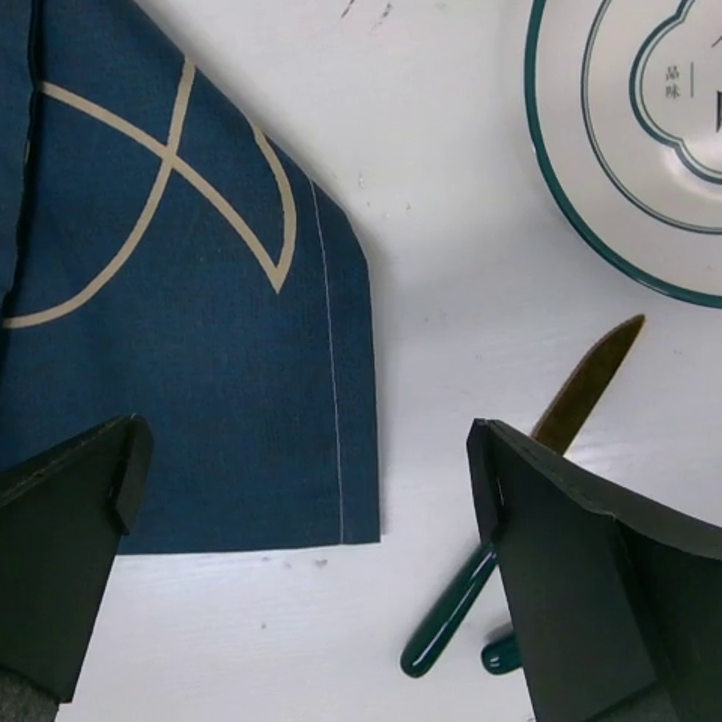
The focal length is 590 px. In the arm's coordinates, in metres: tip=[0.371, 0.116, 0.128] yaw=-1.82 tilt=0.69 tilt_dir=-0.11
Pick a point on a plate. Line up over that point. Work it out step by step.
Plate: at (662, 104)
Spot straight below the gripper: (344, 355)
Error right in the image ≈ 0.122 m
Error up in the image ≈ 0.100 m
Image right, in the arm's axes = (cos(yaw), sin(yaw)) = (cos(-1.82), sin(-1.82)) = (-0.247, -0.969)
Image up, in the arm's axes = (-sin(yaw), cos(yaw)) = (0.969, -0.247)
Move = error right × image right + error up × image up = 0.122 × (-0.247, -0.969) + 0.100 × (0.969, -0.247) = (0.067, -0.143) m
Goal = tip + move = (0.371, 0.116) + (0.067, -0.143) = (0.438, -0.027) m
Distance to move = √(0.067² + (-0.143)²) = 0.158 m
Already lined up (within 0.02 m)? 0.158 ≥ 0.02, so no
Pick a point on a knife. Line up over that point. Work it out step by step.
Knife: at (558, 427)
Spot straight below the gripper: (344, 355)
Error right in the image ≈ 0.094 m
Error up in the image ≈ -0.032 m
Image right, in the arm's axes = (cos(yaw), sin(yaw)) = (cos(-1.82), sin(-1.82)) = (-0.247, -0.969)
Image up, in the arm's axes = (-sin(yaw), cos(yaw)) = (0.969, -0.247)
Move = error right × image right + error up × image up = 0.094 × (-0.247, -0.969) + (-0.032) × (0.969, -0.247) = (-0.054, -0.083) m
Goal = tip + move = (0.371, 0.116) + (-0.054, -0.083) = (0.317, 0.033) m
Distance to move = √((-0.054)² + (-0.083)²) = 0.099 m
Already lined up (within 0.02 m)? 0.099 ≥ 0.02, so no
